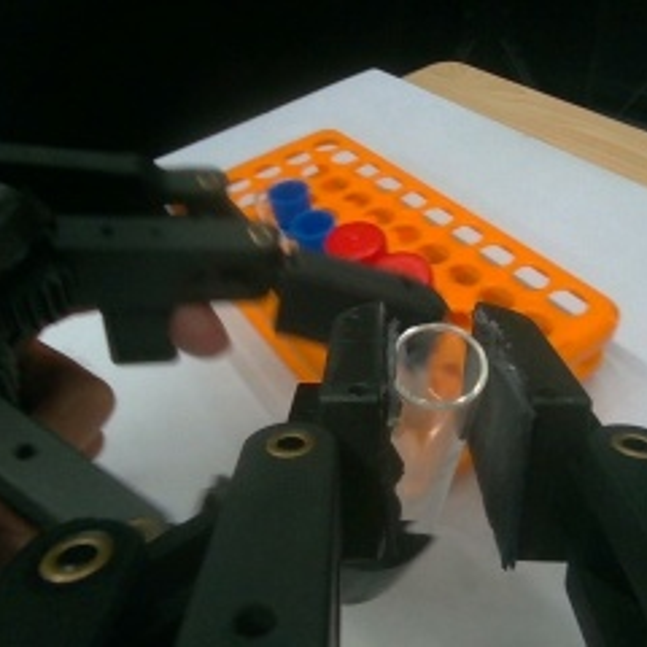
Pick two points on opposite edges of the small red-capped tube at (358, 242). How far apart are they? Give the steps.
True size ~ 2.1 cm
Edges: (324, 242), (386, 242)
Size in the image = 386 - 324 = 62 px
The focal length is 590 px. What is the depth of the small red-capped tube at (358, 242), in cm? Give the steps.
Depth = focal length * true size / size in the image = 590 * 2.1 / 62 = 20.0 cm
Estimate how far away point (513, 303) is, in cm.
26.5
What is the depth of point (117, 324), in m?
0.14
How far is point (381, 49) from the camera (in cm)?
139.7
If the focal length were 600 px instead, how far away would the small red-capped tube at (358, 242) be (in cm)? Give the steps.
Depth = focal length * true size / size in the image = 600 * 2.1 / 62 = 20.3 cm
